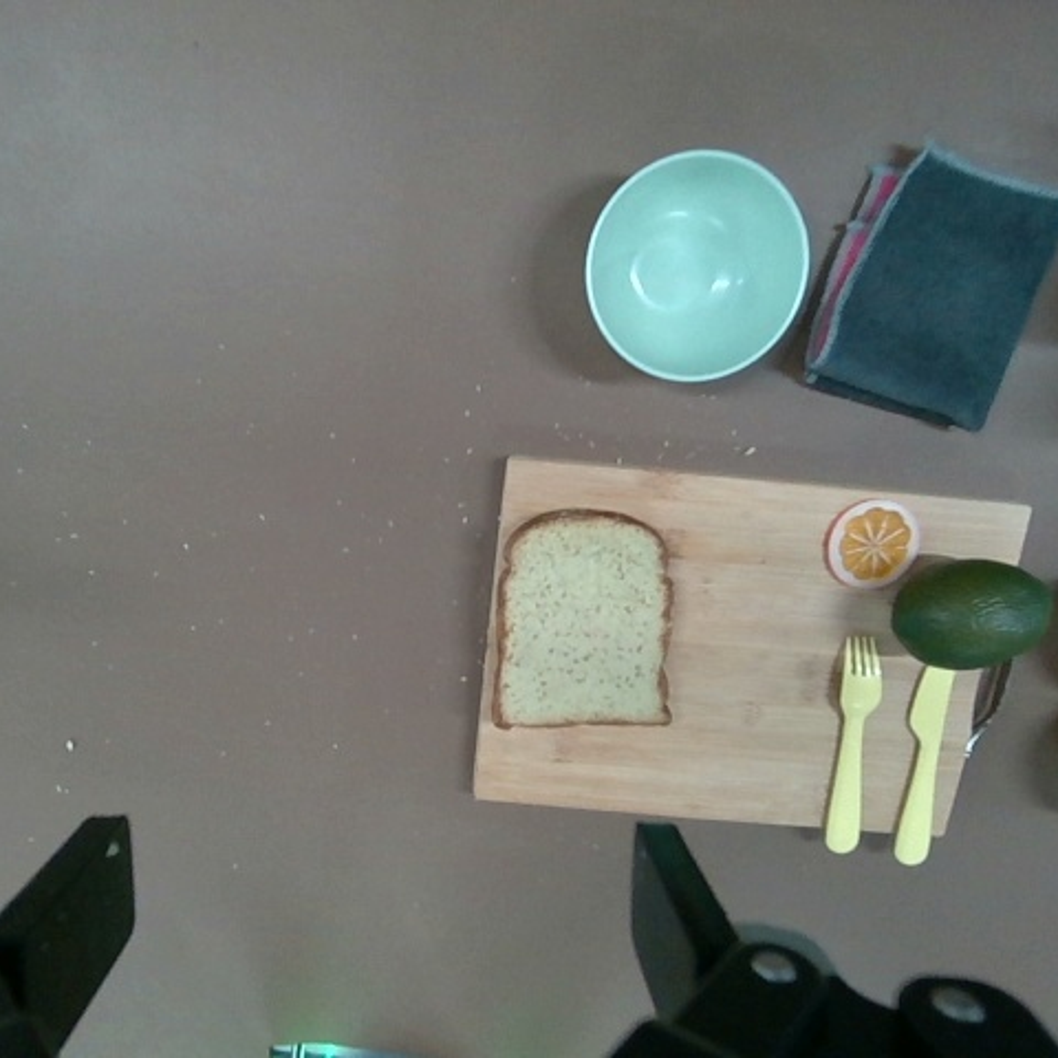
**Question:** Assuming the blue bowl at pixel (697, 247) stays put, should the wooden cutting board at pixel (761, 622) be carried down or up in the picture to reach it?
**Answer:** up

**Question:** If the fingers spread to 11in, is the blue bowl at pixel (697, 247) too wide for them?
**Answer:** no

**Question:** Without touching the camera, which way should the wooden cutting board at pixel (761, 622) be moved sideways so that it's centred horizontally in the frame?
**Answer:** left

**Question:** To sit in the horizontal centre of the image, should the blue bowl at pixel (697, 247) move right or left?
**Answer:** left

